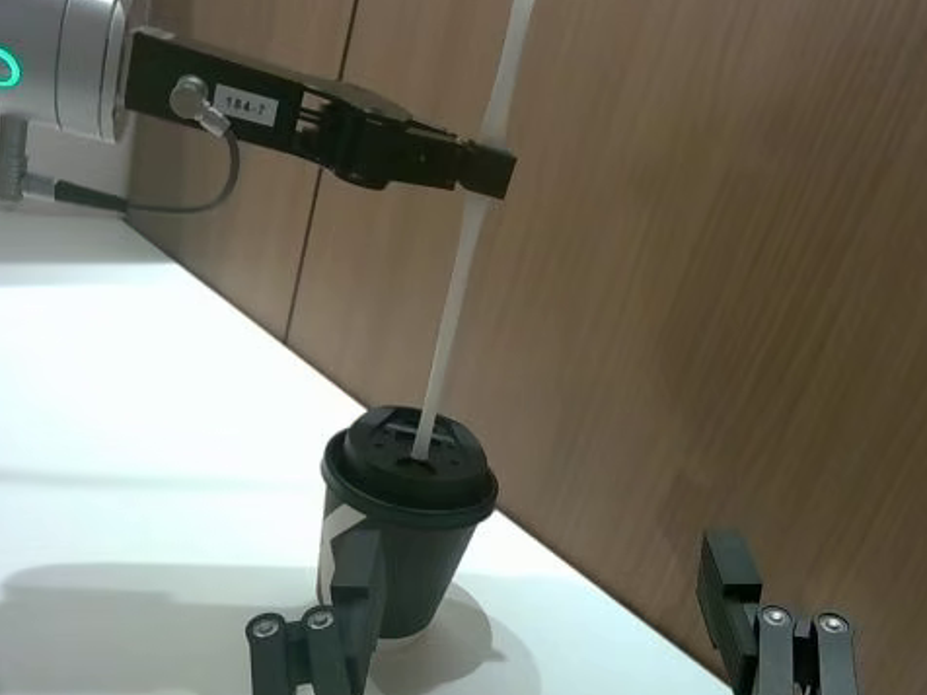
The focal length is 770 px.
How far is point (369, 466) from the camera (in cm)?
35.9
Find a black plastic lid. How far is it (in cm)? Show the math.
Position in the image: (448, 489)
Endpoints: (327, 446), (497, 489)
Size in the image = √((497 − 327)² + (489 − 446)²) = 175 px
Actual size ≈ 8.8 cm
Depth = focal length × actual size / size in the image = 770 × 8.8 / 175 = 38.7 cm
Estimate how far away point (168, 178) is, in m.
0.853
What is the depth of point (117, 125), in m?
0.282
